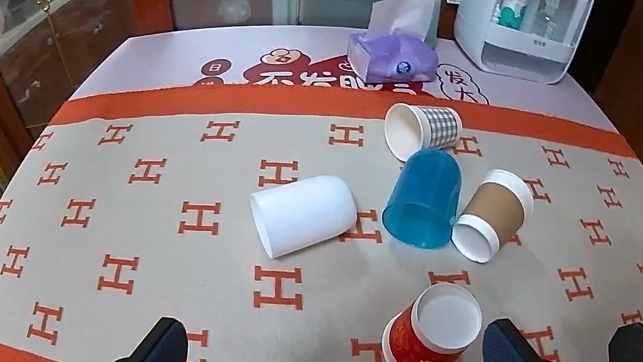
To fit around the blue plastic cup at (419,214), the fingers should spread 7 centimeters.
The blue plastic cup at (419,214) appears at a camera distance of 33 centimeters.
From the lens, the white cup at (298,214) is about 32 centimeters away.
The blue plastic cup at (419,214) and the purple tissue pack at (388,59) are 33 centimeters apart.
